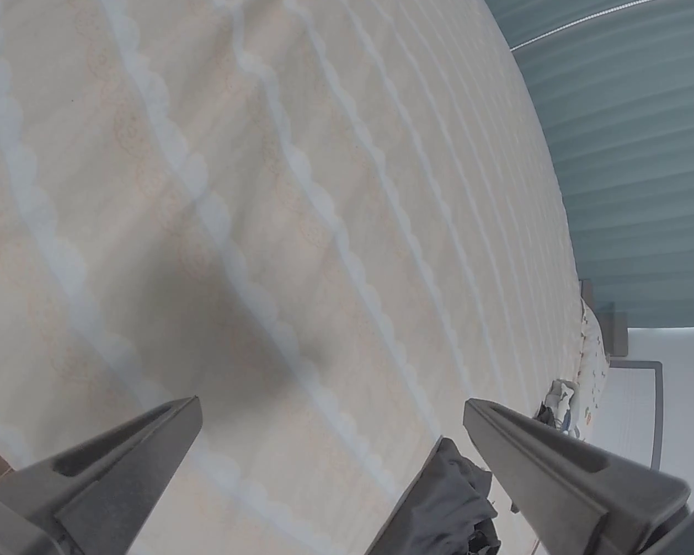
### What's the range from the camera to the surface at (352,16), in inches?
8.9 inches

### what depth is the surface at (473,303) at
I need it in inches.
13.3 inches

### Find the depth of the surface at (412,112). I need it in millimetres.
275 millimetres

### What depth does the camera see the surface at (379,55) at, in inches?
9.7 inches

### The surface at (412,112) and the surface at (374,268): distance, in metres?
0.182 metres

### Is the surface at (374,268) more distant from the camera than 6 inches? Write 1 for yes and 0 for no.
1

